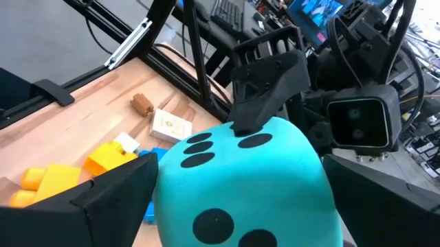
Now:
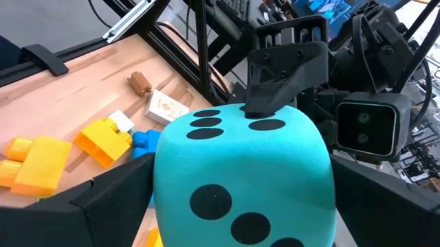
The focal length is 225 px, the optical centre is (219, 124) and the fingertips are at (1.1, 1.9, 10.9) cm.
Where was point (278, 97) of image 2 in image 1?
[264, 110]
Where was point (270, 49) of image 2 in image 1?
[251, 64]
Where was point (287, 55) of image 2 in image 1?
[267, 68]
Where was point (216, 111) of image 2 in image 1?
[208, 134]
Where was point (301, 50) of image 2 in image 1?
[279, 61]
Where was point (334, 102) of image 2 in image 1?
[322, 103]
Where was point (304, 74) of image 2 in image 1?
[286, 83]
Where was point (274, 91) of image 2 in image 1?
[259, 105]
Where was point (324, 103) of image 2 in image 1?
[313, 106]
